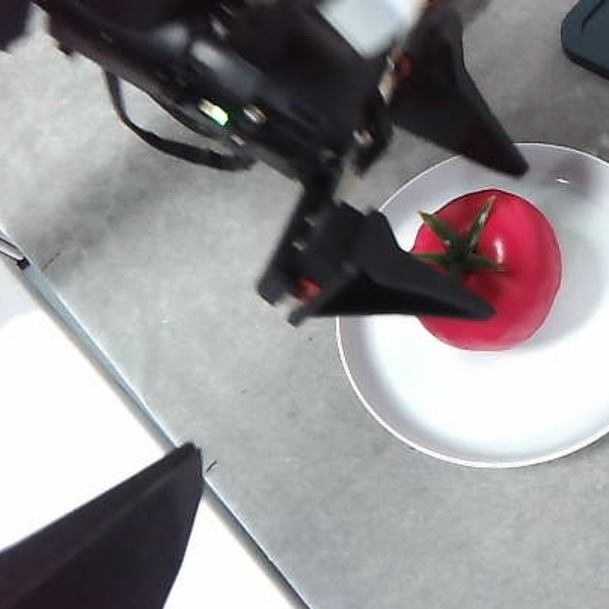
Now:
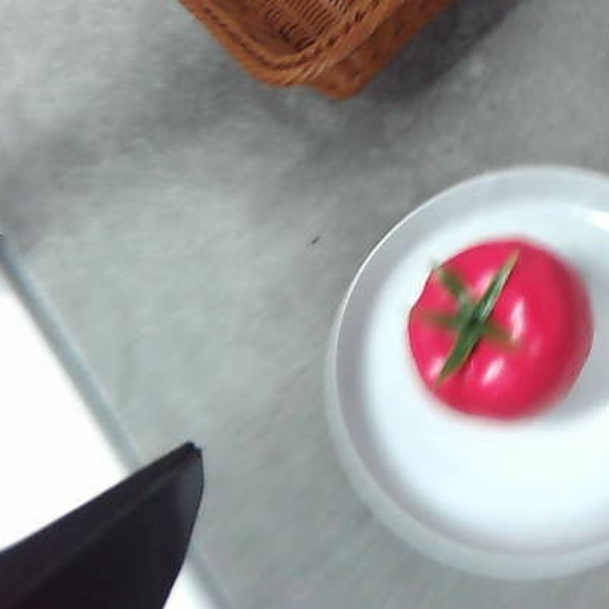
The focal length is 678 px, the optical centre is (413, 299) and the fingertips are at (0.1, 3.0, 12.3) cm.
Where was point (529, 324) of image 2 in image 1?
[509, 249]
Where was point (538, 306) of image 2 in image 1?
[515, 236]
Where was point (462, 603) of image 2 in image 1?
[467, 512]
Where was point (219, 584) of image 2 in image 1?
[247, 528]
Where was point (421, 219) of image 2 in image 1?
[407, 195]
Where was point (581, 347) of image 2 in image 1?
[552, 277]
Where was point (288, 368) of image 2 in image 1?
[298, 338]
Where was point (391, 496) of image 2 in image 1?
[398, 432]
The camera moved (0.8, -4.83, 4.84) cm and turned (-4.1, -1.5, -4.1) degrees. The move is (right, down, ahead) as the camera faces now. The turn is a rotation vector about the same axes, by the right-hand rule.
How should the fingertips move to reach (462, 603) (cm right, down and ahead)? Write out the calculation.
In image 1: (467, 512)
Lens distortion: small
Corrected for the turn = (467, 512) rotated by (4.1, 1.5, 4.1) degrees = (470, 464)
Disparity in y = 464 - 603 = -139 px
Pixels from centre = 464 - 299 = 165 px
Depth = (focal length * move down - pixels from centre * move ahead) / disparity = (678 * (-4.83) - 165 * 4.84) / (-139) = (-3274.74 - 798.6) / (-139) = -4073.34 / (-139) = 29.3 cm
Right of the camera = (x - centre x) * depth / focal length = (462 - 413) * 29.3 / 678 = 2.1 cm
Down from the camera = (y - centre y) * depth / focal length = (603 - 299) * 29.3 / 678 = 13.1 cm
Offset = (right, down, depth) - fingertips = (2.1, 13.1, 29.3) - (0.1, 3.0, 12.3) = (2.0, 10.1, 17.0) cm
Between the fingers? no
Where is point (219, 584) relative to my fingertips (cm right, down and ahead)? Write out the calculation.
In image 1: (247, 528)
Lens distortion: small
Corrected for the turn = (247, 528) rotated by (4.1, 1.5, 4.1) degrees = (255, 463)
Disparity in y = 463 - 584 = -121 px
Pixels from centre = 463 - 299 = 164 px
Depth = (focal length * move down - pixels from centre * move ahead) / disparity = (678 * (-4.83) - 164 * 4.84) / (-121) = (-3274.74 - 793.76) / (-121) = -4068.5 / (-121) = 33.6 cm
Right of the camera ≈ -9.5 cm
Down from the camera ≈ 14.0 cm
Offset = (right, down, depth) - fingertips = (-9.5, 14.0, 33.6) - (0.1, 3.0, 12.3) = (-9.6, 11.0, 21.3) cm
Between the fingers? no
